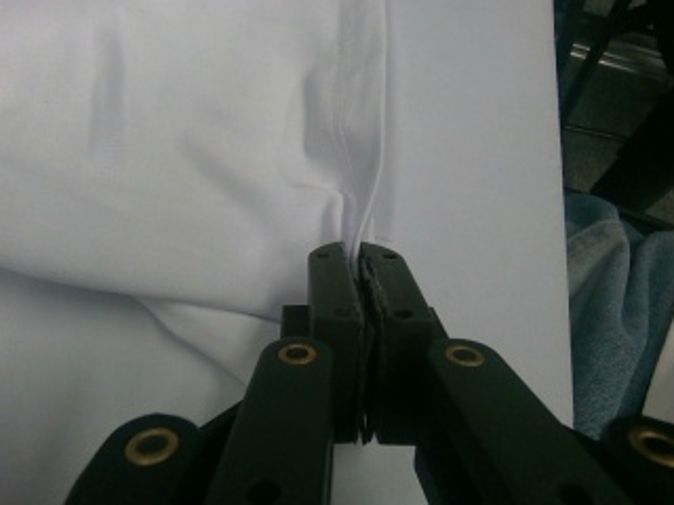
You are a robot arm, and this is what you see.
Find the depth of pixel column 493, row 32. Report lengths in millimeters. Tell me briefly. Measured from the camera, pixel column 493, row 32 is 160 mm away.
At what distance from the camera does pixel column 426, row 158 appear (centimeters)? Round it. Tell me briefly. Pixel column 426, row 158 has a depth from the camera of 14 cm.
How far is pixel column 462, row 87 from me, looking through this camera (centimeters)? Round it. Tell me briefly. From where the picture was taken, pixel column 462, row 87 is about 15 cm away.
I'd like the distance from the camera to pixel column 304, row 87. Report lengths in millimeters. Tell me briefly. The estimated depth of pixel column 304, row 87 from the camera is 140 mm.
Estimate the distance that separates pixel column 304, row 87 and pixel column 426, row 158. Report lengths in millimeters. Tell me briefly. distance from pixel column 304, row 87 to pixel column 426, row 158 is roughly 43 mm
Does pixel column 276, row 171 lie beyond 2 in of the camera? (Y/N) Y
